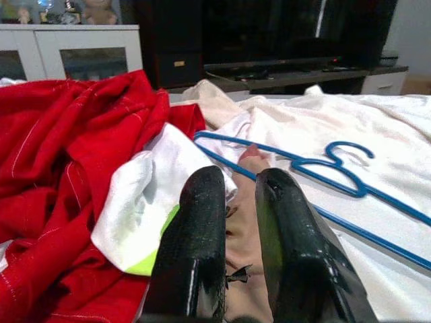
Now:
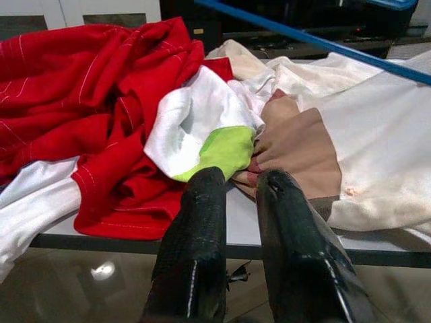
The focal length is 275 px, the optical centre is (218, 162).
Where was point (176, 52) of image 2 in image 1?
[136, 109]
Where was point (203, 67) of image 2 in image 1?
[167, 125]
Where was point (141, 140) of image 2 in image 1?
[87, 224]
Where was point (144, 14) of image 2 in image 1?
[124, 48]
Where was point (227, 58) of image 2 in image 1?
[197, 105]
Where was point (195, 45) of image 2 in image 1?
[160, 98]
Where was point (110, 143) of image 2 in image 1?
[47, 230]
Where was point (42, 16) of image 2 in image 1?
[16, 51]
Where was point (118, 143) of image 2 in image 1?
[59, 229]
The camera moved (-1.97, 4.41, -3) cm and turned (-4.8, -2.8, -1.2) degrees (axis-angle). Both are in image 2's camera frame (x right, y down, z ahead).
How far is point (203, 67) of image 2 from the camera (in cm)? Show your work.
Match in image 1: (167, 125)
Lens distortion: small
Corrected for the turn = (167, 125) rotated by (4.8, 2.8, 1.2) degrees = (181, 101)
Shift in y = 101 - 67 = 34 px
Pixels from centre = 101 - 162 = -61 px
Depth = (focal length · move down - pixels from centre · move ahead) / shift = (275 · 4.41 - (-61) · (-3)) / 34 = (1212.75 - 183) / 34 = 1029.75 / 34 = 30.3 cm
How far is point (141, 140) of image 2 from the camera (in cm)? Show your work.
Match in image 1: (87, 224)
Lens distortion: small
Corrected for the turn = (87, 224) rotated by (4.8, 2.8, 1.2) degrees = (104, 197)
Shift in y = 197 - 140 = 57 px
Pixels from centre = 197 - 162 = 35 px
Depth = (focal length · move down - pixels from centre · move ahead) / shift = (275 · 4.41 - 35 · (-3)) / 57 = (1212.75 - (-105)) / 57 = 1317.75 / 57 = 23.1 cm
